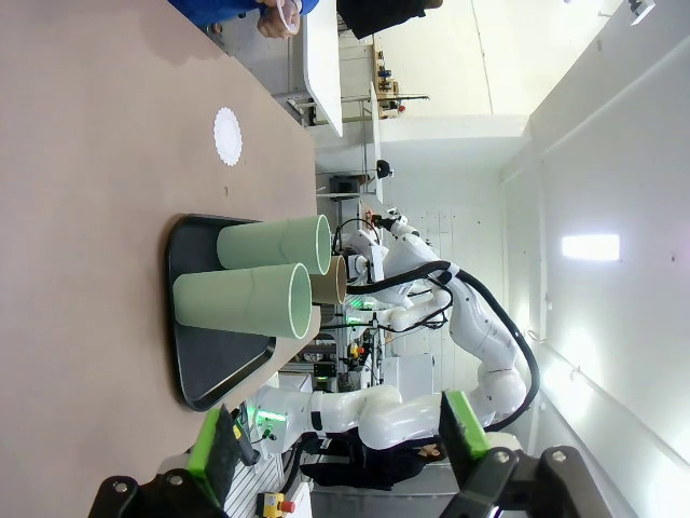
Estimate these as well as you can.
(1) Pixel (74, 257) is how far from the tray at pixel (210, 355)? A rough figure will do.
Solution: Straight-line distance, the tray at pixel (210, 355) to pixel (74, 257): 0.3 m.
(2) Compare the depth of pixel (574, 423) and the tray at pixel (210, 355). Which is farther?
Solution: Of pixel (574, 423) and the tray at pixel (210, 355), the camera is farther from pixel (574, 423).
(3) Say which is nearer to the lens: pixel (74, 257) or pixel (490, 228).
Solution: When pixel (74, 257) and pixel (490, 228) are compared by distance to the camera, the closer is pixel (74, 257).
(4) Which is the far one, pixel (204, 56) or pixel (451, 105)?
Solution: As for pixel (204, 56) and pixel (451, 105), the farther away is pixel (451, 105).
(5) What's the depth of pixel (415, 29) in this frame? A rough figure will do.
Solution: By my estimate, pixel (415, 29) is 4.1 m from the camera.
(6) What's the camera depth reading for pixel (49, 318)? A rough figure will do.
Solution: Relative to the camera, pixel (49, 318) sits at a depth of 0.3 m.
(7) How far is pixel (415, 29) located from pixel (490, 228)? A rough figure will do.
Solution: As the crow flies, pixel (415, 29) to pixel (490, 228) is 2.7 m.
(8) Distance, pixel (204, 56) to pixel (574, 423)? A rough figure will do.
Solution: The distance of pixel (204, 56) from pixel (574, 423) is about 3.8 m.
